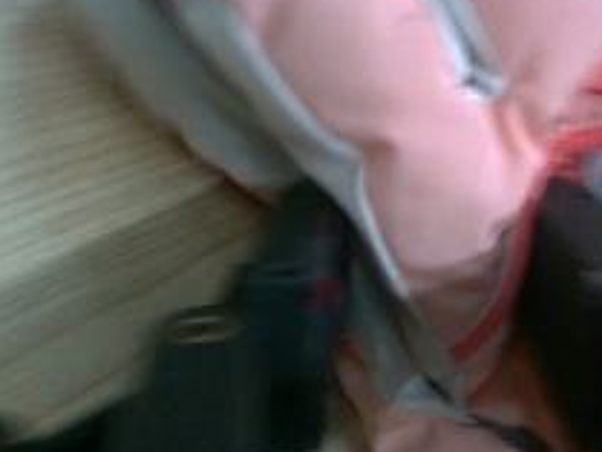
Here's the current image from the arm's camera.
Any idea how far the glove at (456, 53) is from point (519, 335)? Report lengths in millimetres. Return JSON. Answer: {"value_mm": 41}
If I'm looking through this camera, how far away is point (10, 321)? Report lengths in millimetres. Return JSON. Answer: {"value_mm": 94}
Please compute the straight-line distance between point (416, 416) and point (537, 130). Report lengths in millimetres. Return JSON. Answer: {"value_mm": 46}
